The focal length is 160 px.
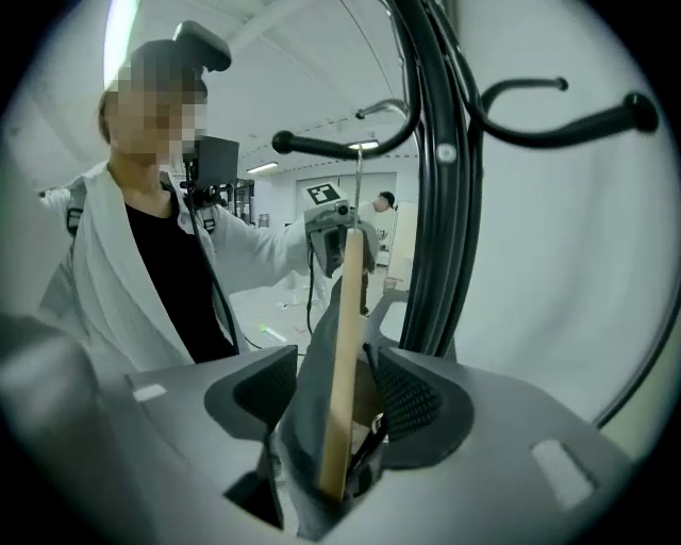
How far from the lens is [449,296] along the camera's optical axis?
4.49 inches

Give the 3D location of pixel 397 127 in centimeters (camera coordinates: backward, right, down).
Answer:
(-202.3, 93.2, -231.1)

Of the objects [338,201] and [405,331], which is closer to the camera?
[405,331]

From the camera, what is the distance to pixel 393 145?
10.7 cm

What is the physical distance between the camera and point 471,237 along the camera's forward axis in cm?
10.1

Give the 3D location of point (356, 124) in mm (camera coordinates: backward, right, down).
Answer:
(-2163, 288, -2460)

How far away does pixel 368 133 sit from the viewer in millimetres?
2644

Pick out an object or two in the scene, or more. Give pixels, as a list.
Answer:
- hanger [344, 362]

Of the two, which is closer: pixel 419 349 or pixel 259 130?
pixel 419 349

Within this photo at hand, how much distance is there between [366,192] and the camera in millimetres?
4640

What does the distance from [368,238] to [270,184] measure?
7.571 meters

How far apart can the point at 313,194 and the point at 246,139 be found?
417.1cm

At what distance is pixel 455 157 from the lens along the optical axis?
0.081 meters

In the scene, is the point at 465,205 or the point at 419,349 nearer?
the point at 465,205

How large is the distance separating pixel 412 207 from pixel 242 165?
5266mm

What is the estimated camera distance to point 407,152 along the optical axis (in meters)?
3.440

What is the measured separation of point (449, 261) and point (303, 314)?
7.707 ft

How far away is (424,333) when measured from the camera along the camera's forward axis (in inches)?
5.12
